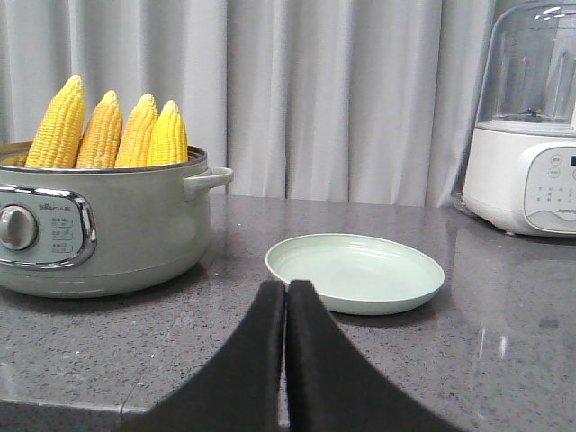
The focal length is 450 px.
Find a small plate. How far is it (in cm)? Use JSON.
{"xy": [363, 274], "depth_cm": 52.6}
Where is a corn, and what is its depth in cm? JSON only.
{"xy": [57, 141], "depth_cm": 51.8}
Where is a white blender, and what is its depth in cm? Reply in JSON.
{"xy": [520, 171], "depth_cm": 67.8}
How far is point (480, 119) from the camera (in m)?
0.830
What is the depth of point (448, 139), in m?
0.875
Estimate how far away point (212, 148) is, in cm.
89.7
